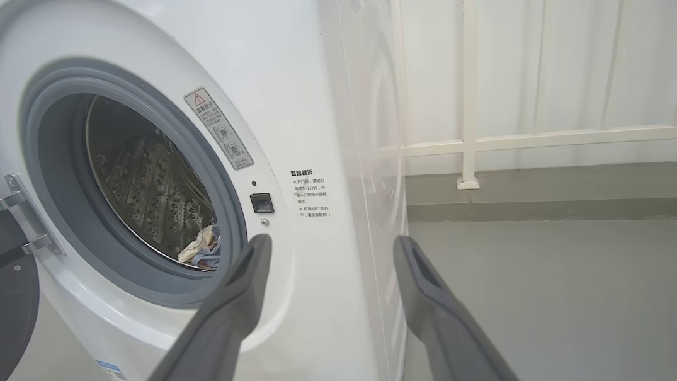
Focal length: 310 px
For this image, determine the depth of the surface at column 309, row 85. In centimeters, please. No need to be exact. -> 23
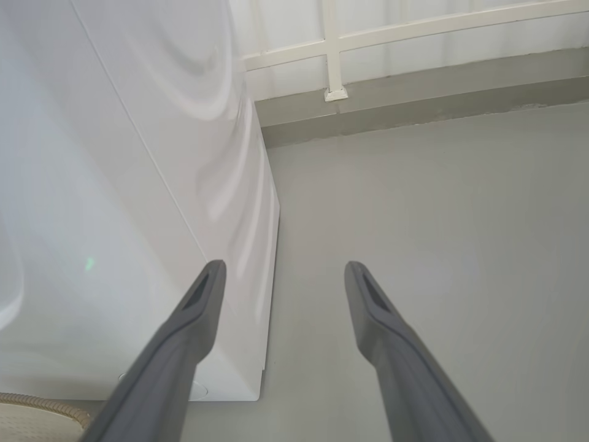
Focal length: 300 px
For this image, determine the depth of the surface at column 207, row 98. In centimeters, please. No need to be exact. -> 30
